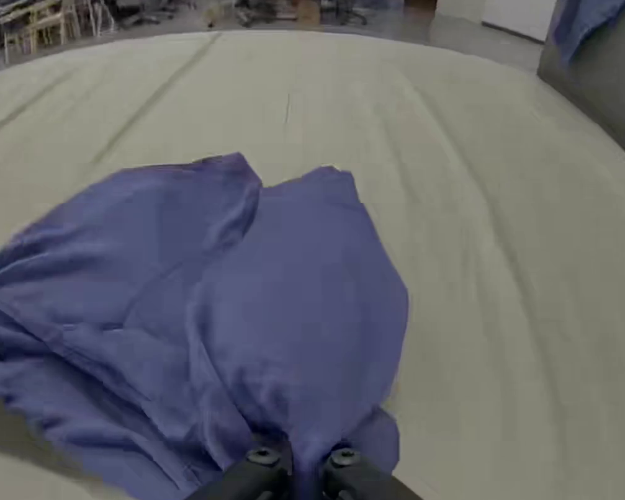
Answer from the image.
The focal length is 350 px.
> Let me know the depth of the point at 567,376.
That's 20.9 centimeters.
> How far is the point at 507,334 to the point at 73,294?
Straight line: 28.9 centimeters.
> Could you estimate how far the point at 73,294 is from the camera?
That's 16.4 centimeters.
> How far away does the point at 194,182 sit from the point where this was shot?
Maybe 22.2 centimeters.
> Checking: how far is the point at 507,334 from my camera right now?
23.3 centimeters from the camera.
